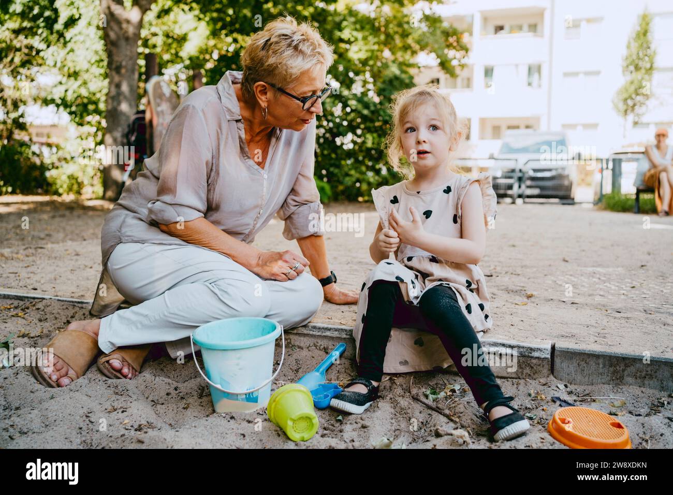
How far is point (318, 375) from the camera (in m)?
2.225
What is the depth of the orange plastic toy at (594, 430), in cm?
182.9
